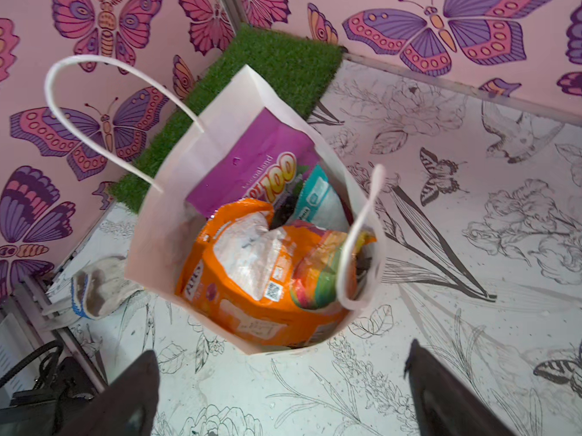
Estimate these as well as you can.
the orange packet at (259, 277) distance (gripper tips) (meters)	0.117
the purple packet at (270, 160) left-right relation to gripper	left
fingertips → the teal packet at (319, 209) (meters)	0.196
